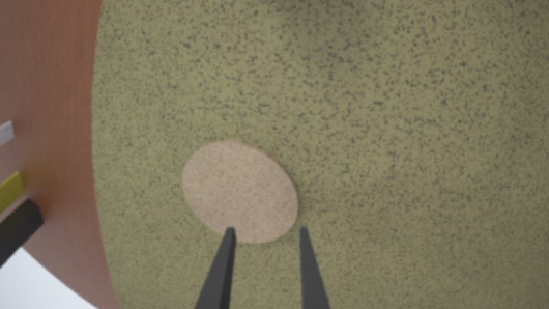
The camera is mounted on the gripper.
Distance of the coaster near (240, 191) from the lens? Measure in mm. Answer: 200mm
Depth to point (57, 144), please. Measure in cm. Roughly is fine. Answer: 164cm
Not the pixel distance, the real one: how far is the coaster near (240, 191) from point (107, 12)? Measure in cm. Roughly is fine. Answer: 17cm
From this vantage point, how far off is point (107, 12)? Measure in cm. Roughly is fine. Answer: 16cm
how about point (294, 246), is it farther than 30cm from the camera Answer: no
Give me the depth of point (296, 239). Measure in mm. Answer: 216mm
